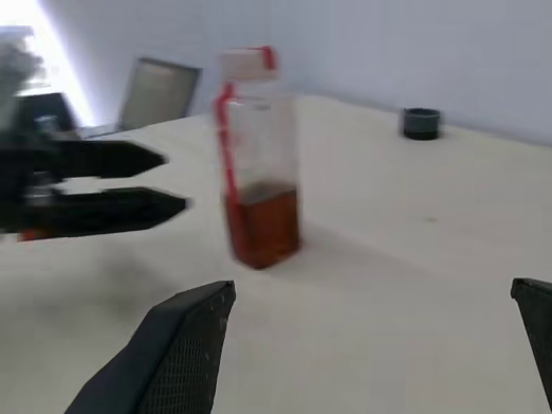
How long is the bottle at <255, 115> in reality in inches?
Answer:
6.8 in
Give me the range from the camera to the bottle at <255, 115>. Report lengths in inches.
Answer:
12.1 in
